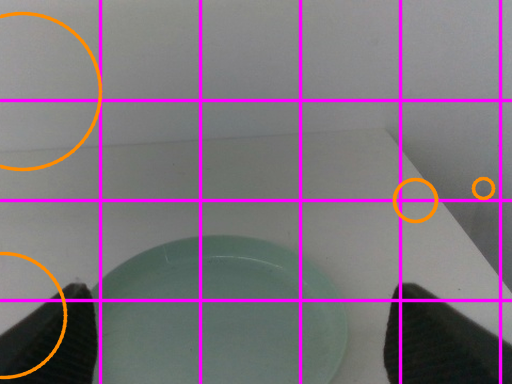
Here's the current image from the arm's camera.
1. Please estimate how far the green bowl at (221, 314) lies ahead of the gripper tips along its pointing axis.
207 mm
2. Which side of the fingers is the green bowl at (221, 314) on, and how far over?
left by 3 mm
